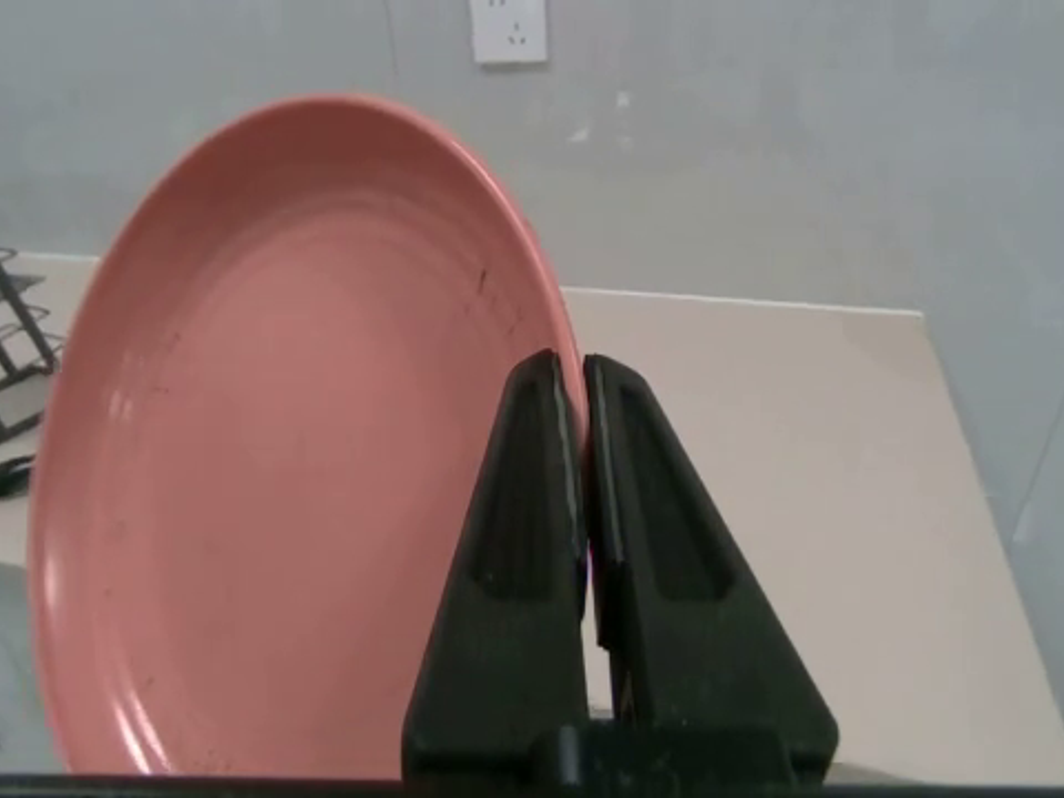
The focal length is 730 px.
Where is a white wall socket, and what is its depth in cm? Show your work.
Location: (506, 36)
Opposite edges: (473, 32), (546, 32)
Span in pixels = 546 - 473 = 73 px
Real span ≈ 8.2 cm
Depth = focal length · real span / span in pixels = 730 · 8.2 / 73 = 82.0 cm
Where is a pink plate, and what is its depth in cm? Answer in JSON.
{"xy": [324, 300], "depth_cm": 17.1}
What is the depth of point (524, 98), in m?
0.821
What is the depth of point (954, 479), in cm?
62.2
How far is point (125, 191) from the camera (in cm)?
105.4
